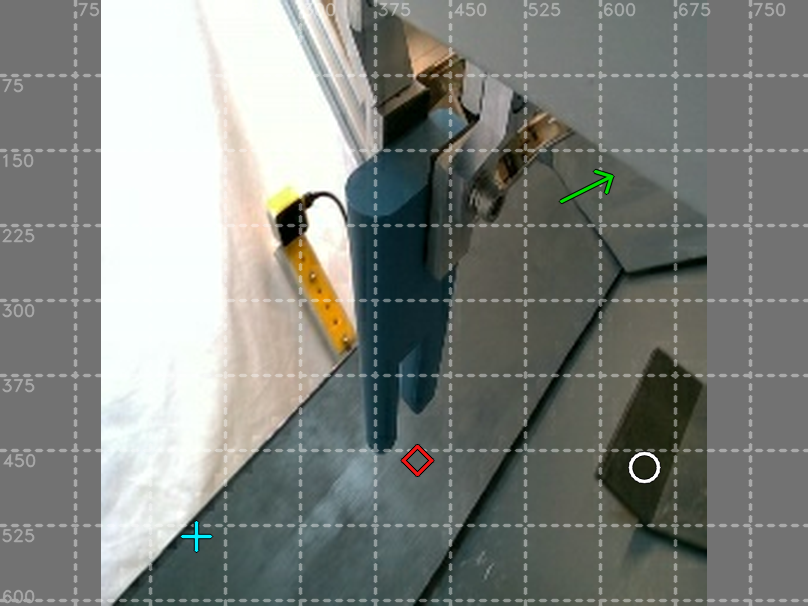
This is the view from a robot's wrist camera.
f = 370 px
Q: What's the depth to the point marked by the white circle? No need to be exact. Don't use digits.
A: twenty-eight centimetres
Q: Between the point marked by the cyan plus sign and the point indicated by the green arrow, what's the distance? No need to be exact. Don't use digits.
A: sixty-four centimetres
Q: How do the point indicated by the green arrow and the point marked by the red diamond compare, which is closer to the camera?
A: the point marked by the red diamond
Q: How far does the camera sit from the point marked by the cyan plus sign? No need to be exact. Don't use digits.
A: thirty-seven centimetres
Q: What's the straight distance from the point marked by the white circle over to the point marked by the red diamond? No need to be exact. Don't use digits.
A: twenty-one centimetres
